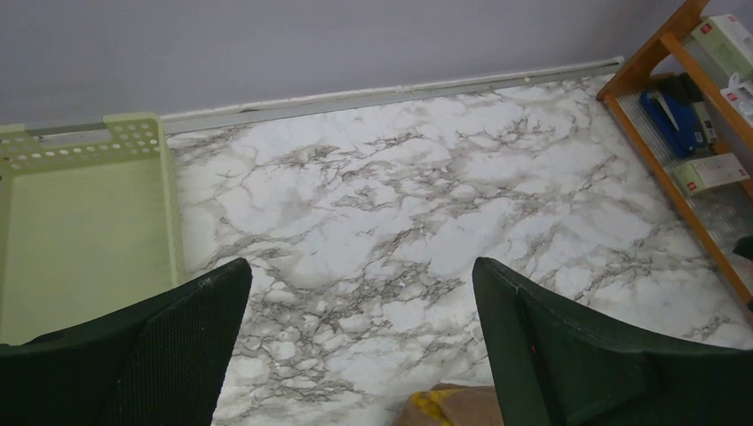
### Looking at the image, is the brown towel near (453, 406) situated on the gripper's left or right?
Right

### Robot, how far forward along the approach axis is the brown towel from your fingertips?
25 mm

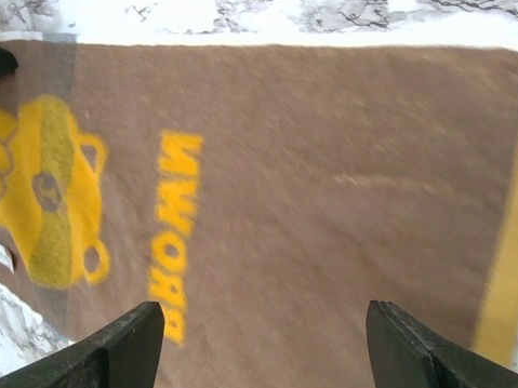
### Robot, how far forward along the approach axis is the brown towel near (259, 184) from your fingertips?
122 mm

